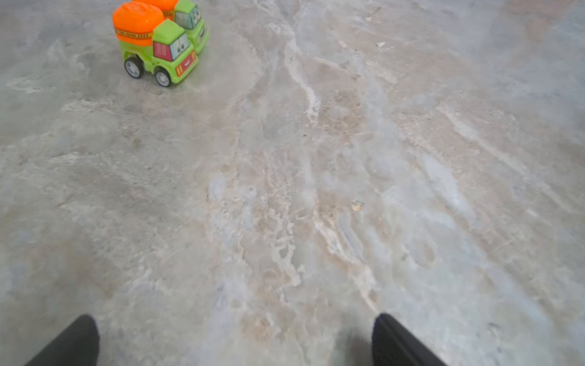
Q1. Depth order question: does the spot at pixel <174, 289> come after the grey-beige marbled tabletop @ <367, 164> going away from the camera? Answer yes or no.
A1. no

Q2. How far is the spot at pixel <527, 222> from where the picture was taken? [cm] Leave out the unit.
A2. 16.0

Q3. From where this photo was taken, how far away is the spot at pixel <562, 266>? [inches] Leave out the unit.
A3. 5.9

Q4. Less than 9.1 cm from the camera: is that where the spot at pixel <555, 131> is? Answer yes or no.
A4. no

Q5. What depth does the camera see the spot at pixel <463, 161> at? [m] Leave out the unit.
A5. 0.180

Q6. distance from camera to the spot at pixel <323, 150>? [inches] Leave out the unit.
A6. 6.6

